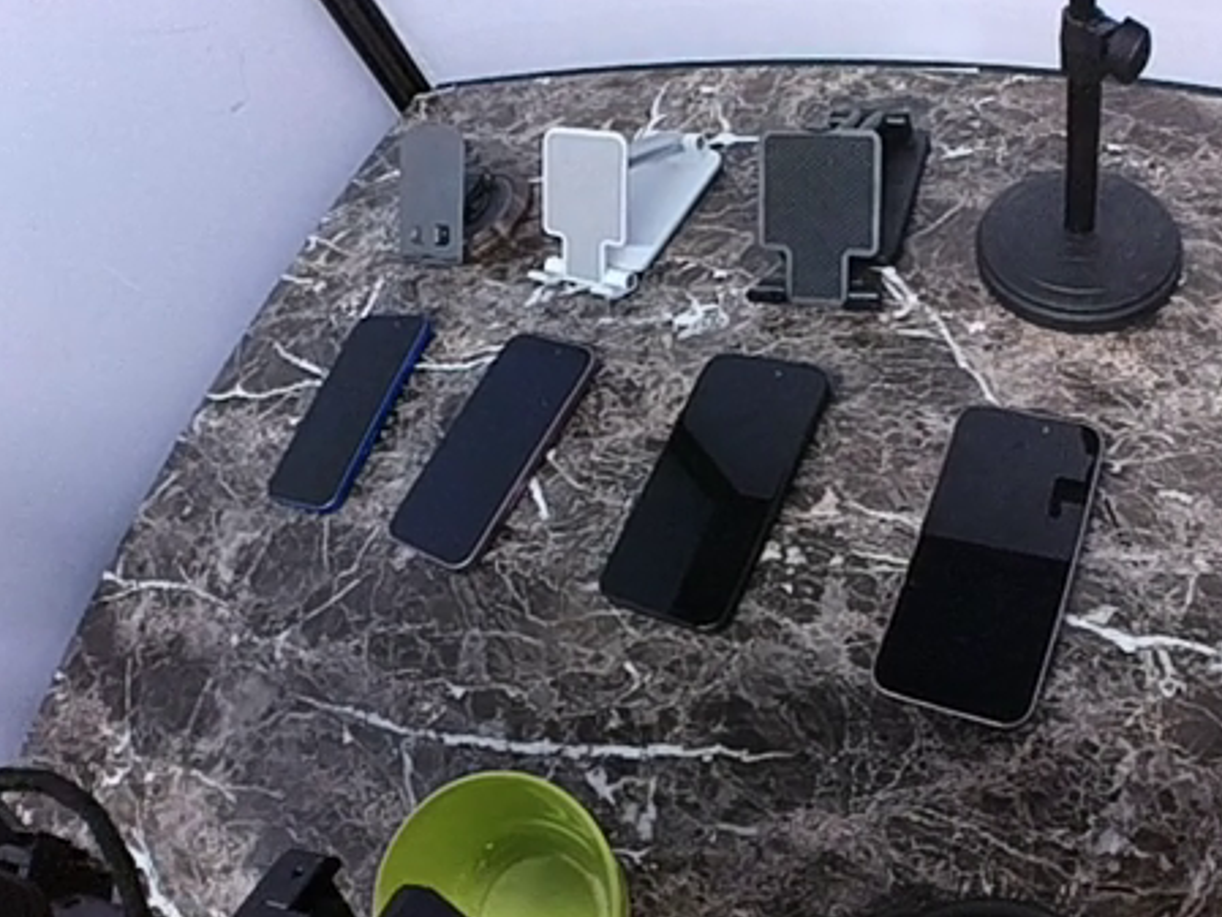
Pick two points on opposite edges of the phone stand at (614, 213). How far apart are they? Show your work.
Real span ≈ 8.9 cm
Edges: (541, 208), (685, 218)
Span in pixels = √((685 - 541)² + (218 - 208)²) = 144 px
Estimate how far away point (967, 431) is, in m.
0.421
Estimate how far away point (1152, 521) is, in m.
0.380
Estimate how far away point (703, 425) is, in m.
0.474
